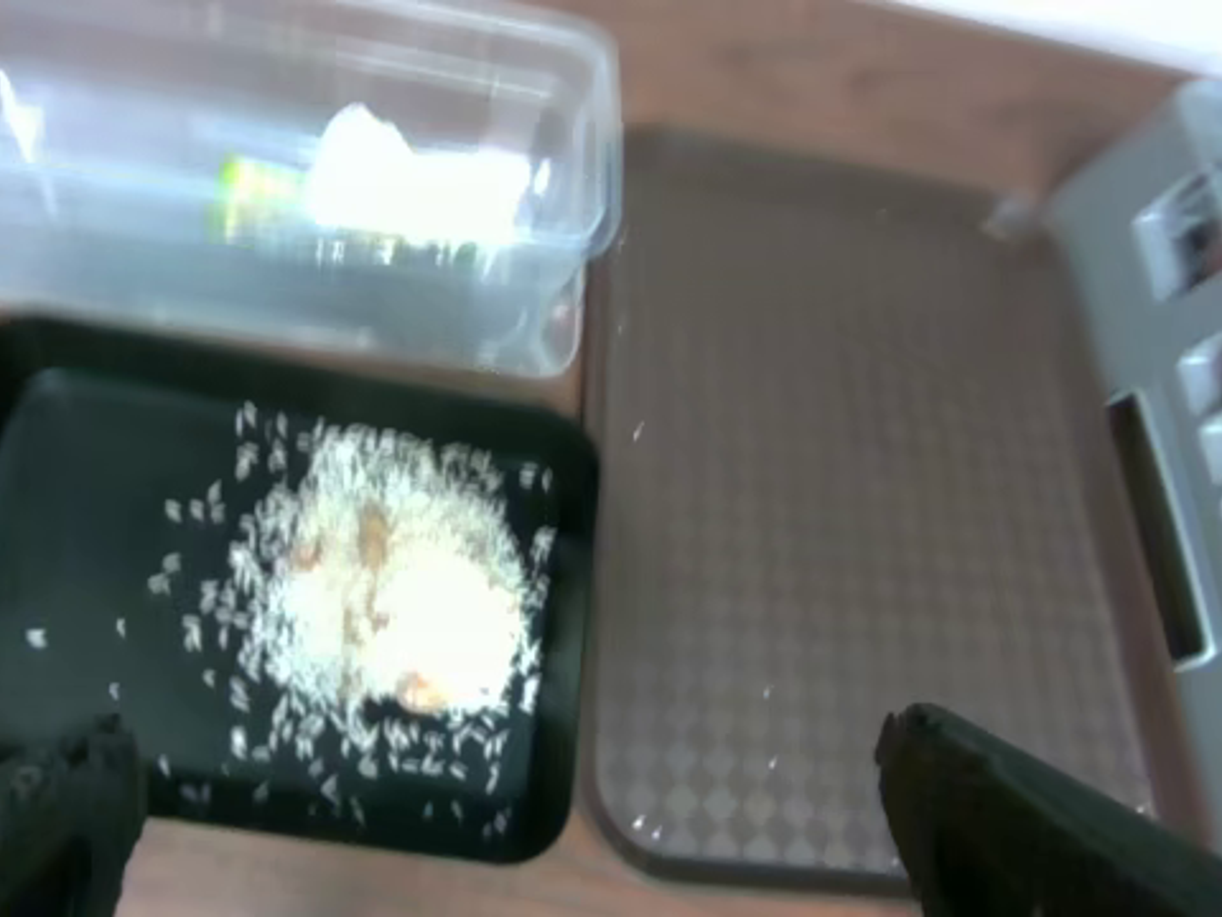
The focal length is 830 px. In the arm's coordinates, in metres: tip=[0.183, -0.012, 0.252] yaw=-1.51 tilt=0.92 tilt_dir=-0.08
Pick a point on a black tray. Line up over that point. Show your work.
Black tray: at (82, 419)
Where the gripper would land: (374, 829)
Gap right in the image ≈ -0.144 m
Gap up in the image ≈ 0.165 m
Image right, in the arm's axes = (cos(yaw), sin(yaw)) = (cos(-1.51), sin(-1.51)) = (0.061, -0.998)
Image up, in the arm's axes = (-sin(yaw), cos(yaw)) = (0.998, 0.061)
Move = gap right * image right + gap up * image up = -0.144 * (0.061, -0.998) + 0.165 * (0.998, 0.061) = (0.156, 0.154) m
Goal = tip + move = (0.183, -0.012) + (0.156, 0.154) = (0.339, 0.142) m
Length of the move = sqrt(0.156^2 + 0.154^2) = 0.219 m
Lined up before moving (within 0.02 m)? 0.219 >= 0.02, so no
